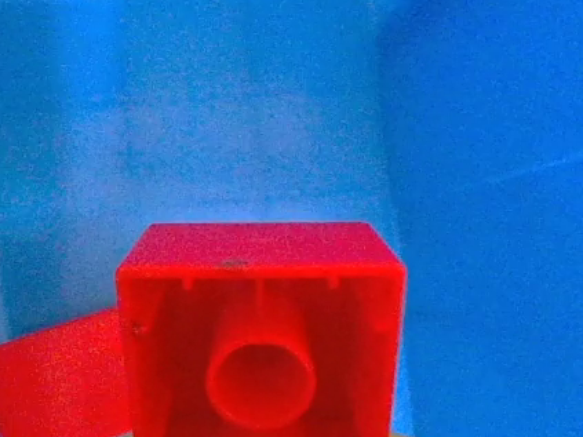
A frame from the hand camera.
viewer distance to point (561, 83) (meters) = 0.10
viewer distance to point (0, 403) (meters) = 0.12
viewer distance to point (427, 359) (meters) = 0.17
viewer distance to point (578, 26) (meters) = 0.10
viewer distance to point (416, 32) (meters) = 0.16
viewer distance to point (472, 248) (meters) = 0.14
